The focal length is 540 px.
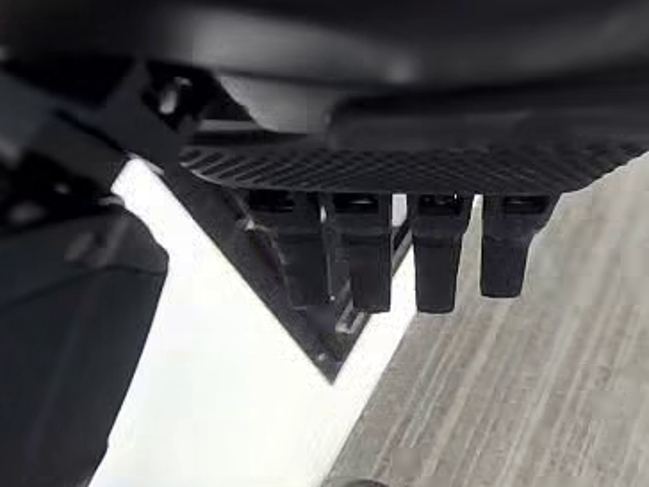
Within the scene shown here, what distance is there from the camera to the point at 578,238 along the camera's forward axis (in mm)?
668

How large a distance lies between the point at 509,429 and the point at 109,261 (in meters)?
0.582

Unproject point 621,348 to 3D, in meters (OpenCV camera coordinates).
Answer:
(0.346, 0.122, 0.575)

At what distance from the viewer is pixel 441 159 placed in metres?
0.081

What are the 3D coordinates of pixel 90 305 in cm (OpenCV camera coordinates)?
(-2.9, 0.8, 7.2)

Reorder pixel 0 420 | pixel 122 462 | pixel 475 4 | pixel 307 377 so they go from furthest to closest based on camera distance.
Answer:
pixel 307 377 → pixel 122 462 → pixel 0 420 → pixel 475 4

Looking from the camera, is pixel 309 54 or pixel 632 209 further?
pixel 632 209

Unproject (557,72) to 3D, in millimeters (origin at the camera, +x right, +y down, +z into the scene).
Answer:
(24, -18, 54)

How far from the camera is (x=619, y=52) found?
0.051 m

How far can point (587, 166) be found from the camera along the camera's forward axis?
0.079 meters

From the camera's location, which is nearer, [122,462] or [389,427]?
[122,462]

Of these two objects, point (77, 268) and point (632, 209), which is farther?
point (632, 209)

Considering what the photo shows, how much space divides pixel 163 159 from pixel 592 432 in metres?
0.599

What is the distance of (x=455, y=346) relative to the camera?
63.7 centimetres

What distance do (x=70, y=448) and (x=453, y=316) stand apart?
61.6 cm

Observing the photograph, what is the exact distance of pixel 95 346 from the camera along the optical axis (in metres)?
0.075

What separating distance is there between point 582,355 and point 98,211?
2.048 feet

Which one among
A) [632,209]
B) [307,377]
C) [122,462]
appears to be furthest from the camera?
[632,209]

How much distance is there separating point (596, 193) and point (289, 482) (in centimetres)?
54.2

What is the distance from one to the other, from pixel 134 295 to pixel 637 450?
1.975ft

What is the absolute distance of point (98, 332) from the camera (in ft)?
0.246

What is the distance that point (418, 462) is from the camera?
1.890 ft

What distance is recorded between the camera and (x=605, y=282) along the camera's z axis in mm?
624
